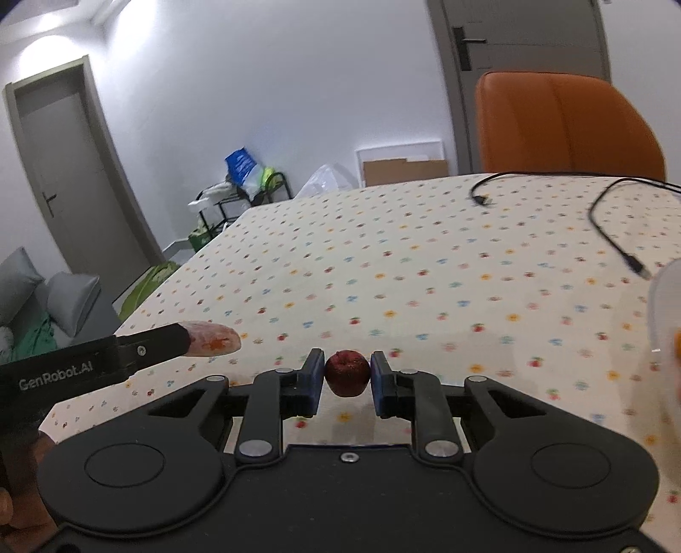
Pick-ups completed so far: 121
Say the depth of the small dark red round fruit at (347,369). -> Around 12.1 centimetres
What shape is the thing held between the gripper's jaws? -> Round, like a ball
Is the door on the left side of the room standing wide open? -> No, the door on the left is closed.
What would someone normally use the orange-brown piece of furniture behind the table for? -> Sitting on
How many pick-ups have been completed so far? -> 121 pick-ups
